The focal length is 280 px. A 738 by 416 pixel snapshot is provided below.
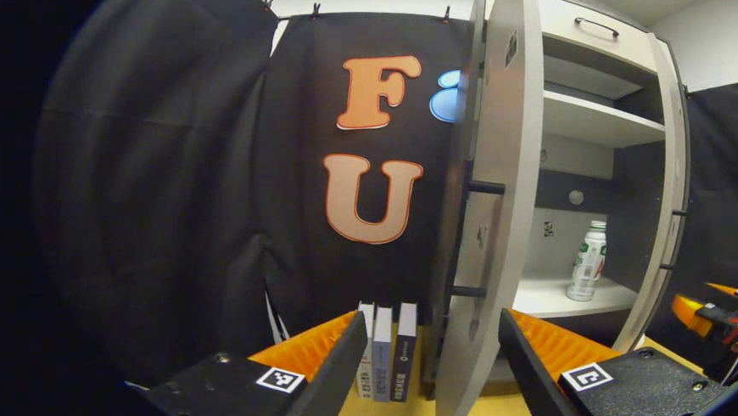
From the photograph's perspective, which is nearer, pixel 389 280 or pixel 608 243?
pixel 608 243

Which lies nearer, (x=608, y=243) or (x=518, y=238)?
(x=518, y=238)

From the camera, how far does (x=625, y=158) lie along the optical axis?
1.592ft

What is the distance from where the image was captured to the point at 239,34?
68.2 centimetres

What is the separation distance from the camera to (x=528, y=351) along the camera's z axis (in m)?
0.09

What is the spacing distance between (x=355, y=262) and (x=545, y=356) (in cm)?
84.0

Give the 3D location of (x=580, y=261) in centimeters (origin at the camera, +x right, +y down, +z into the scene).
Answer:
(42.5, 14.0, 42.7)

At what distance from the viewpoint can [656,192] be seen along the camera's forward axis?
14.08 inches

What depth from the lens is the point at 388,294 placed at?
0.89m

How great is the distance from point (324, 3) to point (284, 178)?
86.6 centimetres

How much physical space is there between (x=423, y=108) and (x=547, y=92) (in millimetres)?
482

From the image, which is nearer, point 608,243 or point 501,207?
point 501,207

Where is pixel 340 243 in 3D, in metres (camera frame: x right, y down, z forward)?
(-0.098, 0.134, 0.903)

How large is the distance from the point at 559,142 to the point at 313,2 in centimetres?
119.0

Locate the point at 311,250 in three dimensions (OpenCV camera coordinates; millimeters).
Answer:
(-206, 167, 936)

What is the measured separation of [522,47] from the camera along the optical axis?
0.491ft

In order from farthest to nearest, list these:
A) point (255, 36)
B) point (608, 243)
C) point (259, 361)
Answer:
point (255, 36)
point (608, 243)
point (259, 361)

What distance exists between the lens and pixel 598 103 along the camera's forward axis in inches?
20.57

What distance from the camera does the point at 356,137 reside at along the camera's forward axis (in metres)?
0.85

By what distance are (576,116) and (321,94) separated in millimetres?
783

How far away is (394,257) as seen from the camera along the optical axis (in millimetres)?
862

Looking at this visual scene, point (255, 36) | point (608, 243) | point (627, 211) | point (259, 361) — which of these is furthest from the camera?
point (255, 36)

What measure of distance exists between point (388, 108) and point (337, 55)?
0.32 metres
